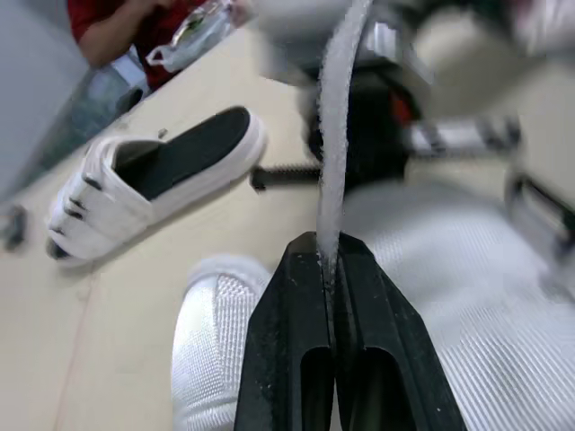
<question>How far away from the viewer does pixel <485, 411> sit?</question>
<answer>3.0 inches</answer>
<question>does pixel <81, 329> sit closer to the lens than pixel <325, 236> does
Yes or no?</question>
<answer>no</answer>
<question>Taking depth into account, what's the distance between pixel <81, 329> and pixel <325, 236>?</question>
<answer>10.9 inches</answer>
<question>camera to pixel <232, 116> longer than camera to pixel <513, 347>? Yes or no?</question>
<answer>yes</answer>
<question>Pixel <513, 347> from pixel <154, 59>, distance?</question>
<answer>37.9 inches</answer>
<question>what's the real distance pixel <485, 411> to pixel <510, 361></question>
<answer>0.5 inches</answer>
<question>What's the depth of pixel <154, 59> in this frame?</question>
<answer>33.9 inches</answer>
